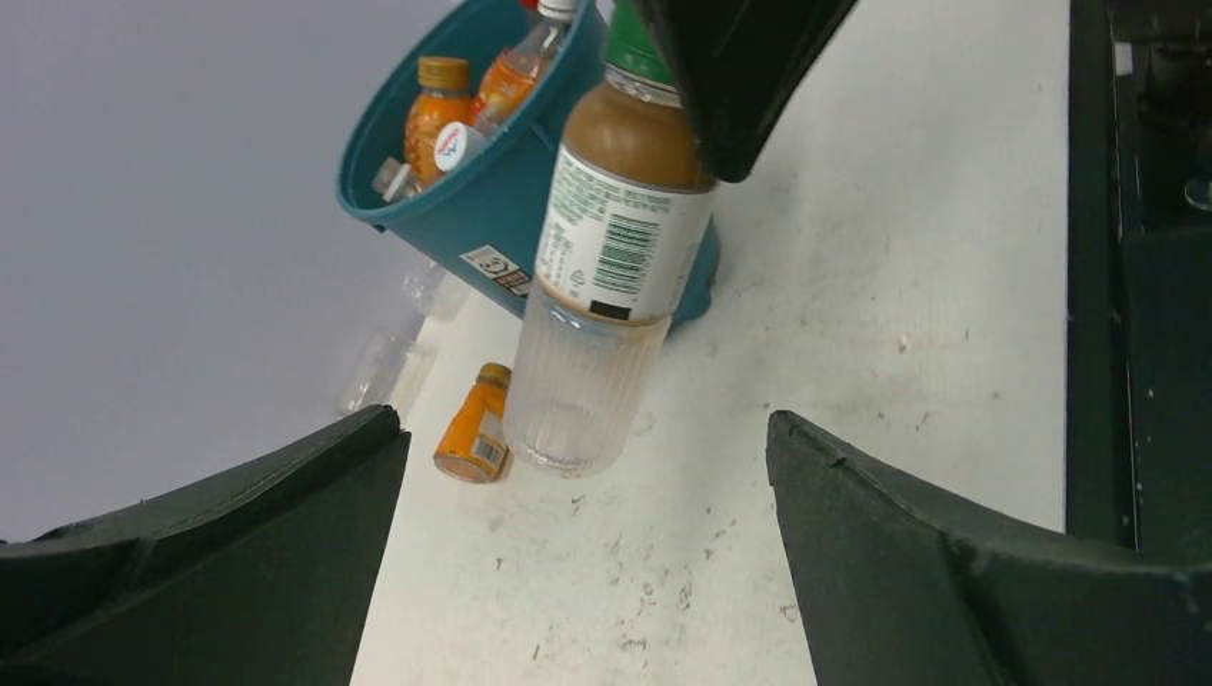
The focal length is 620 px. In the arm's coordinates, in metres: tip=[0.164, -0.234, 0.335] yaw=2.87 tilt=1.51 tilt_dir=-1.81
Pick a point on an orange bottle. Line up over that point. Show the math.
Orange bottle: at (443, 72)
Where the gripper would land: (879, 643)
Error right in the picture ≈ -0.177 m
Error up in the picture ≈ 0.382 m
Picture right, in the arm's axes = (cos(yaw), sin(yaw)) = (cos(2.87), sin(2.87)) = (-0.963, 0.268)
Picture up, in the arm's axes = (-sin(yaw), cos(yaw)) = (-0.268, -0.963)
Move = error right × picture right + error up × picture up = -0.177 × (-0.963, 0.268) + 0.382 × (-0.268, -0.963) = (0.068, -0.415) m
Goal = tip + move = (0.164, -0.234) + (0.068, -0.415) = (0.232, -0.649) m
Distance to move = √(0.068² + (-0.415)²) = 0.421 m
Lined up before moving (within 0.02 m)? 0.421 ≥ 0.02, so no
